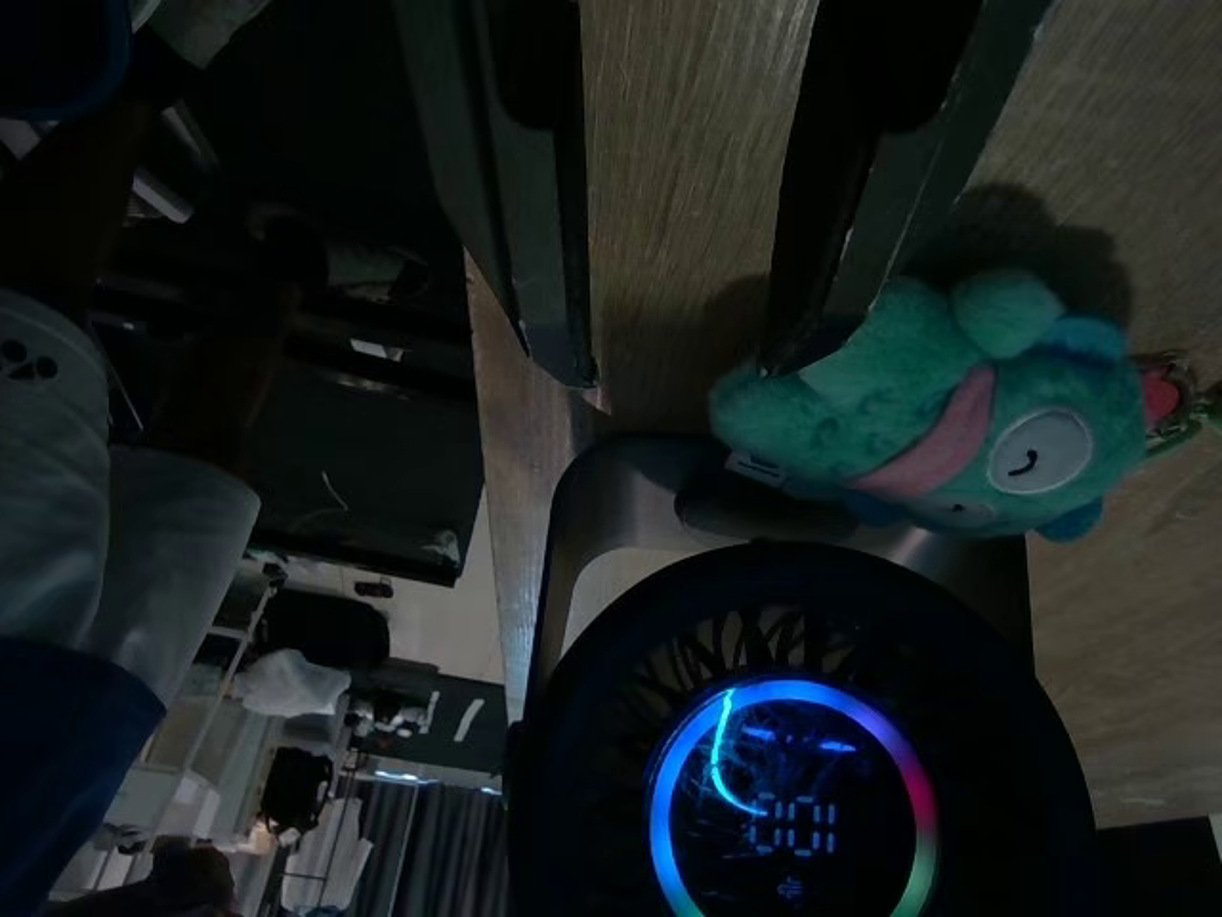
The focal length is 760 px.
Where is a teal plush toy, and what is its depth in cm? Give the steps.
Position in the image: (978, 411)
Edge pixels: (715, 389), (1144, 411)
Size in pixels = sqrt((1144 - 715)^2 + (411 - 389)^2) = 430 px
True size ≈ 10.2 cm
Distance = focal length * true size / size in pixels = 760 * 10.2 / 430 = 18.0 cm
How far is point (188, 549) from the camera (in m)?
0.769
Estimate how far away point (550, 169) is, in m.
0.067
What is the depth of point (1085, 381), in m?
0.177
